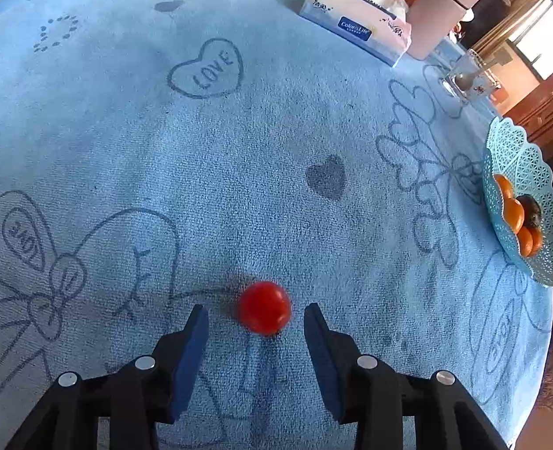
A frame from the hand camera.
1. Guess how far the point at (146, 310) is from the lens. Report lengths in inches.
Somewhere near 4.8 inches.
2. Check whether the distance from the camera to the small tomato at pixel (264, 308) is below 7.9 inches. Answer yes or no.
yes
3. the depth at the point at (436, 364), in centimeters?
It's about 16.4 centimeters away.
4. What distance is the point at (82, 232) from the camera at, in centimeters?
It's about 12.4 centimeters away.
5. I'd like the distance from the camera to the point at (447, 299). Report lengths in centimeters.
It's roughly 18.4 centimeters from the lens.
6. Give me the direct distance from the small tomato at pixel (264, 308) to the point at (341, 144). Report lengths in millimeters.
They're about 135 millimeters apart.
